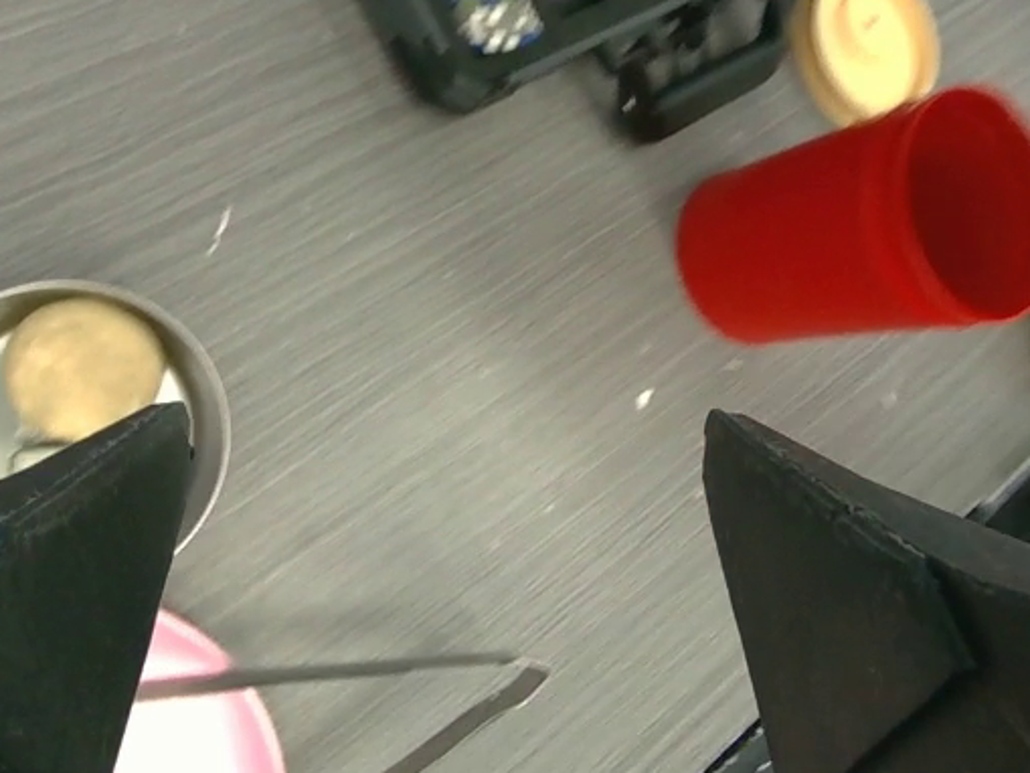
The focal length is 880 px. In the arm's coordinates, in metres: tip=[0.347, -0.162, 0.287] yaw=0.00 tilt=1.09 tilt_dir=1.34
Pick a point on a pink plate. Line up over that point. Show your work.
Pink plate: at (199, 749)
Where the gripper would land: (221, 452)
Gap right in the image ≈ -0.005 m
Gap up in the image ≈ -0.125 m
Image right, in the arm's axes = (cos(yaw), sin(yaw)) = (cos(0.00), sin(0.00)) = (1.000, 0.000)
Image up, in the arm's axes = (-sin(yaw), cos(yaw)) = (0.000, 1.000)
Move = gap right × image right + gap up × image up = -0.005 × (1.000, 0.000) + (-0.125) × (0.000, 1.000) = (-0.005, -0.125) m
Target = tip + move = (0.347, -0.162) + (-0.005, -0.125) = (0.342, -0.287) m
Distance to move = √((-0.005)² + (-0.125)²) = 0.125 m
Already lined up (within 0.02 m)? 0.125 ≥ 0.02, so no
